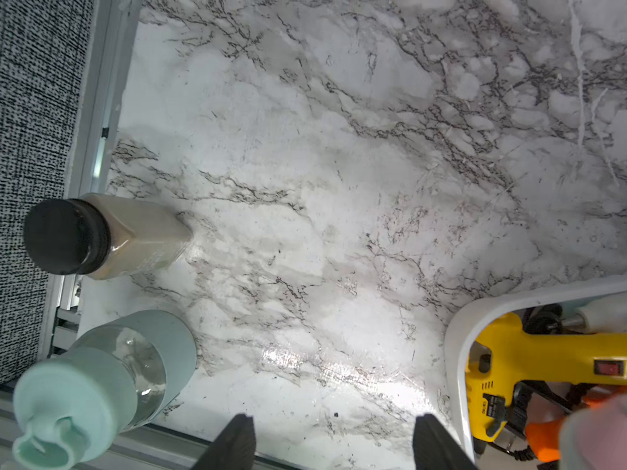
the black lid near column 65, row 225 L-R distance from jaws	15.1 centimeters left
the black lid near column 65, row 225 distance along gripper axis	9.4 centimeters
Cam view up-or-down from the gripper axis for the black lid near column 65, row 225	up
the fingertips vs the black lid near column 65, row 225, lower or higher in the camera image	lower
